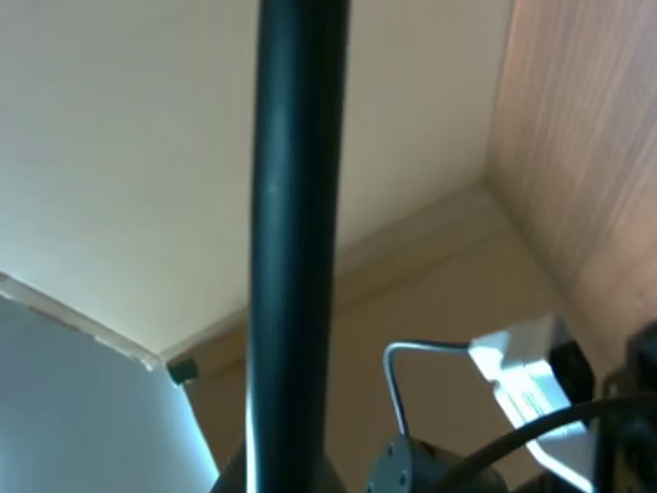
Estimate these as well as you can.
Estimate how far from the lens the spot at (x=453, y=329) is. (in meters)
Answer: 1.128 meters
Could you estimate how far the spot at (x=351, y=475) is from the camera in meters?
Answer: 1.087 meters
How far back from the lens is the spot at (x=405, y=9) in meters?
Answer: 0.680 meters
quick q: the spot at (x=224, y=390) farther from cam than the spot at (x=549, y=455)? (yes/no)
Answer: yes
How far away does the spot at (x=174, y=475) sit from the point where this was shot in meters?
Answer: 2.616 meters
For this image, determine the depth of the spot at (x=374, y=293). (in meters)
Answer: 1.173 meters
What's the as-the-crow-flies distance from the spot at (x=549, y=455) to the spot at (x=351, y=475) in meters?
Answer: 0.864 meters
